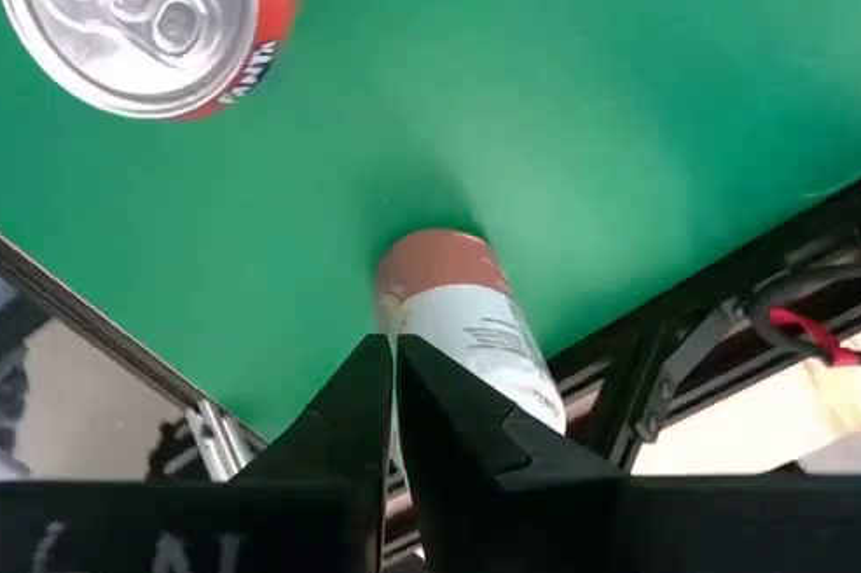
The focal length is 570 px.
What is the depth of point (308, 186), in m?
0.272
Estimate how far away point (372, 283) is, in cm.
30.0
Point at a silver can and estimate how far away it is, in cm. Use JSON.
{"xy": [154, 32], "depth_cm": 12.1}
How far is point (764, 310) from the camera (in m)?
0.276
